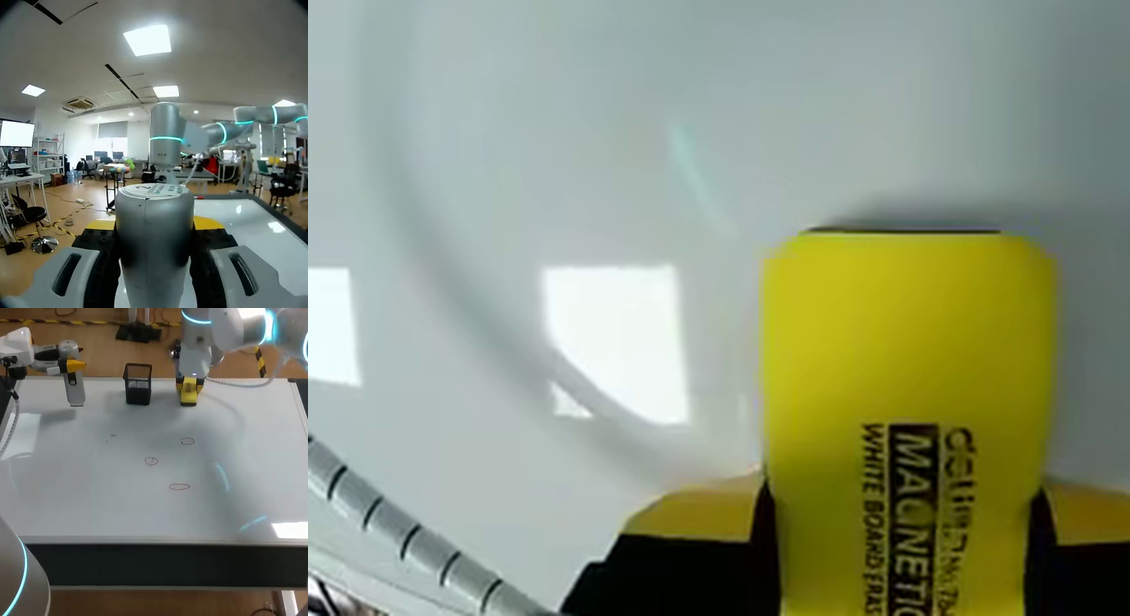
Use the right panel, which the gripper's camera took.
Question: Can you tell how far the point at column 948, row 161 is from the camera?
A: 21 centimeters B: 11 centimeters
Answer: B: 11 centimeters

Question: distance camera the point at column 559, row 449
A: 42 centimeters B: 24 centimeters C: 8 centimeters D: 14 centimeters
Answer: D: 14 centimeters

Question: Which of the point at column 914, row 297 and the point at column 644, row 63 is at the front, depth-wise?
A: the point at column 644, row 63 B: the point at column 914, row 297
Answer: B: the point at column 914, row 297

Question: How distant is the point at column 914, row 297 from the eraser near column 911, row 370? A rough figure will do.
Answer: 1 centimeter

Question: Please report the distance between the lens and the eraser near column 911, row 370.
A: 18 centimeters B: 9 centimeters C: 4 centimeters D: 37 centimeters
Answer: B: 9 centimeters

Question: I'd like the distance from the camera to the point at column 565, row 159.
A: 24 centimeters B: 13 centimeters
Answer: B: 13 centimeters

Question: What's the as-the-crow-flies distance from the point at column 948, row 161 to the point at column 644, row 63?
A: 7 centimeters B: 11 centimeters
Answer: A: 7 centimeters

